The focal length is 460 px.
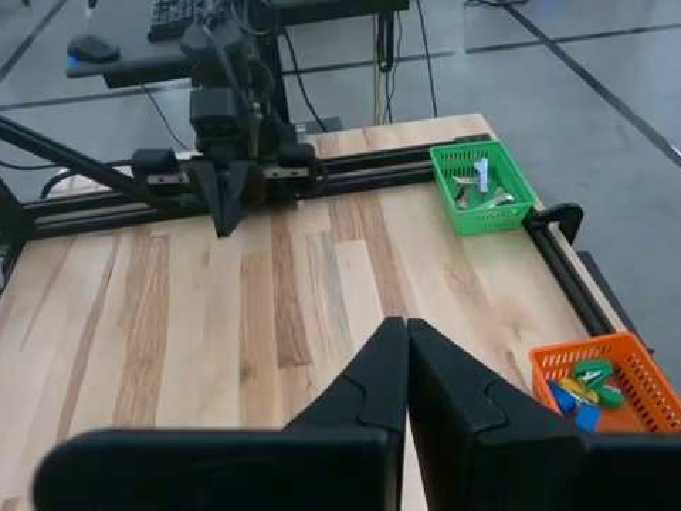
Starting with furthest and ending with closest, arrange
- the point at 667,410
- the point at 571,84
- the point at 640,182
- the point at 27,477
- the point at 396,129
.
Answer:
the point at 571,84, the point at 640,182, the point at 396,129, the point at 27,477, the point at 667,410

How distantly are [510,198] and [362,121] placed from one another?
180.4 centimetres

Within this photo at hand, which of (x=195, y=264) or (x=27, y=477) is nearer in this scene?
(x=27, y=477)

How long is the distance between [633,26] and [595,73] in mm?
825

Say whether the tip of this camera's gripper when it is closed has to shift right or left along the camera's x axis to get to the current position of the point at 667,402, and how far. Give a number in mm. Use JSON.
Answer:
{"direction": "right", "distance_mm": 287}

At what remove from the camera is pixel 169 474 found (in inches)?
1.44

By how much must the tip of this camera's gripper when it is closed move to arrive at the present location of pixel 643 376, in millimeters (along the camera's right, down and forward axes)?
(281, 100, 326)

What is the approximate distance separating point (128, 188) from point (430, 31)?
310.8 centimetres

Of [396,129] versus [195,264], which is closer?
[195,264]

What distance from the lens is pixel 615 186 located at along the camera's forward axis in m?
1.97

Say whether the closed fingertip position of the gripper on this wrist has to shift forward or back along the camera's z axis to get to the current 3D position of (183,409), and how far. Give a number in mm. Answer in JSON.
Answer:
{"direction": "forward", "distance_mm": 389}

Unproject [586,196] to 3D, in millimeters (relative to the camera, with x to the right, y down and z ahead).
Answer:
(1067, -255, 1938)

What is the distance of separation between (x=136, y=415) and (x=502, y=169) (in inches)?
22.76

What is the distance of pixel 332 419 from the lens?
6.1 cm

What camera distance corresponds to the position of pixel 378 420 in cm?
6.0

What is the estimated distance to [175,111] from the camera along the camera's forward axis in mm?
2674

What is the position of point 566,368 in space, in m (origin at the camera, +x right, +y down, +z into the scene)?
(0.233, 0.116, 0.460)

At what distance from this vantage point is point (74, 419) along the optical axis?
50.1cm

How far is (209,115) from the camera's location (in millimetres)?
447

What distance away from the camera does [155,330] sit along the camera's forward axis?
57.4cm

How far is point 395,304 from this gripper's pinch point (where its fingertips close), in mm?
467

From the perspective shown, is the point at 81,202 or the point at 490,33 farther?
the point at 490,33

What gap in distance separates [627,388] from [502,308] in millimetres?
154

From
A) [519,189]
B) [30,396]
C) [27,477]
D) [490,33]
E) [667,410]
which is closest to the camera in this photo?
[667,410]

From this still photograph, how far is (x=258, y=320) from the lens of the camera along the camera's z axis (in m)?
0.57

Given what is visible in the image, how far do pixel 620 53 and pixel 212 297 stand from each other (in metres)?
3.24

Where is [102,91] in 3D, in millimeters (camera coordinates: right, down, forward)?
(-1481, -1025, 2940)
